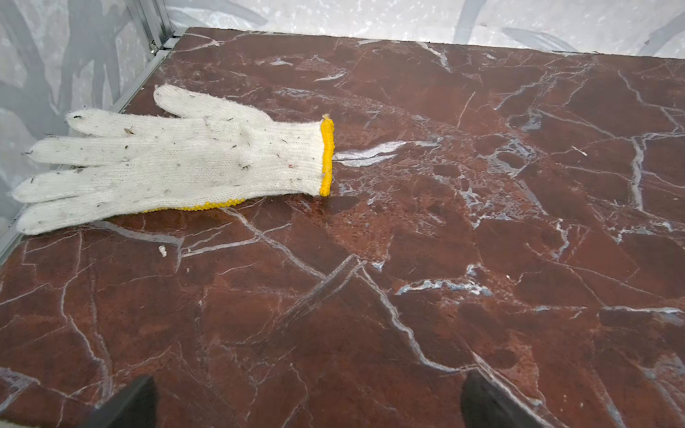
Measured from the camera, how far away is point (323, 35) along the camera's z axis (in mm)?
363

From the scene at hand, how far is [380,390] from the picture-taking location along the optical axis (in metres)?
0.16

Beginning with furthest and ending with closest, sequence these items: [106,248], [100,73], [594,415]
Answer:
[100,73] → [106,248] → [594,415]

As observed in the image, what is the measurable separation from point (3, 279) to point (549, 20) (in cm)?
54.4

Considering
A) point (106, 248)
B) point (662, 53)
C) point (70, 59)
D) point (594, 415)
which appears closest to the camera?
point (594, 415)

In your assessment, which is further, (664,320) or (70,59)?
(70,59)

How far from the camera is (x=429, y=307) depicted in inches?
7.27

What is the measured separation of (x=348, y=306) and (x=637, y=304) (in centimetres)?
16.5

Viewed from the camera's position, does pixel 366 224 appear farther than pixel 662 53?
No

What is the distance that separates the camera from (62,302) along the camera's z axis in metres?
0.16

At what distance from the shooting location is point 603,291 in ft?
0.66

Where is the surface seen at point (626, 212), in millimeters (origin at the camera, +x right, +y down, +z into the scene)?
(193, -1, 239)

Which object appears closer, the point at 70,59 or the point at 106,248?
the point at 106,248

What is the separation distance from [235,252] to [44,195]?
14.5cm

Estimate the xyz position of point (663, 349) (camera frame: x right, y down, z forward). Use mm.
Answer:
(167, 67, 184)

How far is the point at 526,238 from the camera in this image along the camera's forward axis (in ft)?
0.72

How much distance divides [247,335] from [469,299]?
127 mm

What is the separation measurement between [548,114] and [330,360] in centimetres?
27.9

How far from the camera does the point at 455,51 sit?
358mm

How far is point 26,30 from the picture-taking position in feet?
0.79

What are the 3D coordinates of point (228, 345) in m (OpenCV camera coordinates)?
(-0.061, 0.066, 0.160)

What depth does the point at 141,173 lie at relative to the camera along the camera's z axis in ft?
0.69

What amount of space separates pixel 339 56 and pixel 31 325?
33.2cm
